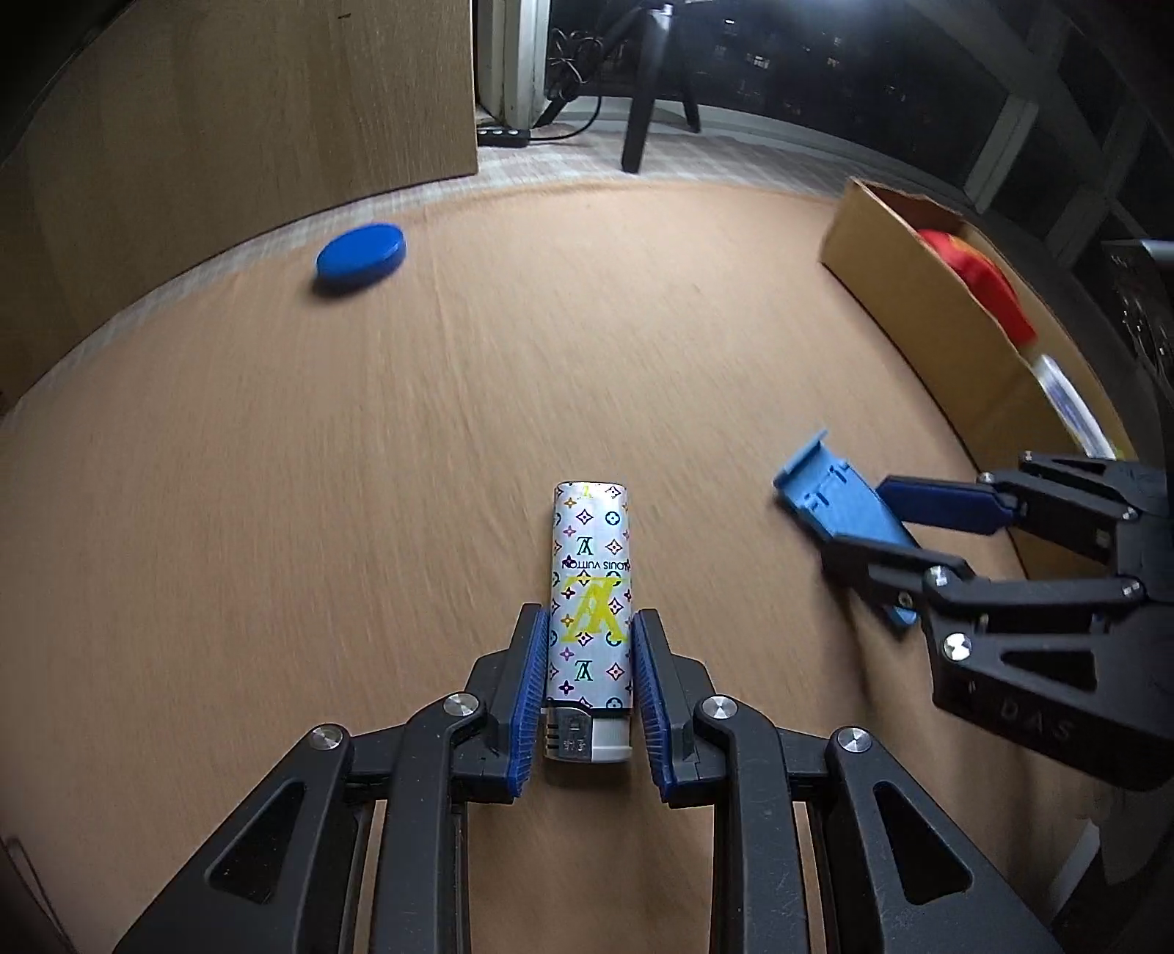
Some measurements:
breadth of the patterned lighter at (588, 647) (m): 0.02
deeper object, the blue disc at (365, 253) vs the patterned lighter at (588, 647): blue disc
